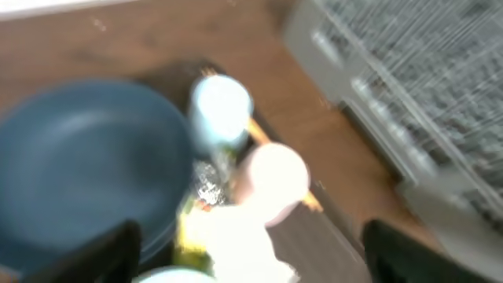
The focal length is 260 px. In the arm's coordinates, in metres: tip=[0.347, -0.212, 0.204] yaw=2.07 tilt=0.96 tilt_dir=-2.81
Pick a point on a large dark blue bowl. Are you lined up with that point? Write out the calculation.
Large dark blue bowl: pixel (97, 156)
Where the gripper would land, going straight down: (208, 258)
Error right in the image ≈ -0.136 m
Error up in the image ≈ 0.107 m
Image right, in the arm's axes = (cos(yaw), sin(yaw)) = (cos(2.07), sin(2.07)) = (-0.479, 0.878)
Image up, in the arm's axes = (-sin(yaw), cos(yaw)) = (-0.878, -0.479)
Move = error right · image right + error up · image up = -0.136 · (-0.479, 0.878) + 0.107 · (-0.878, -0.479) = (-0.029, -0.171) m
Target = tip + move = (0.347, -0.212) + (-0.029, -0.171) = (0.318, -0.383) m
Distance to move = √((-0.029)² + (-0.171)²) = 0.173 m
Lined up (within 0.02 m)? 0.173 ≥ 0.02, so no
